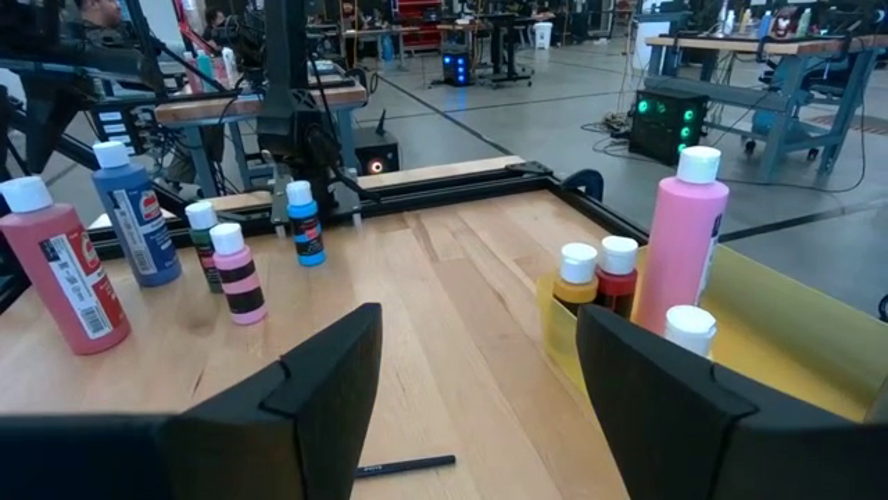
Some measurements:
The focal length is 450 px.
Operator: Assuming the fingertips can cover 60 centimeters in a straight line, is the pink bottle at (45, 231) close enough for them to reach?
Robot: yep
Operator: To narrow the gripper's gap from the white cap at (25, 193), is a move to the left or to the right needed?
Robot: left
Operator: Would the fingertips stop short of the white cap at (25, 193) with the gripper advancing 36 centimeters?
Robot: nope
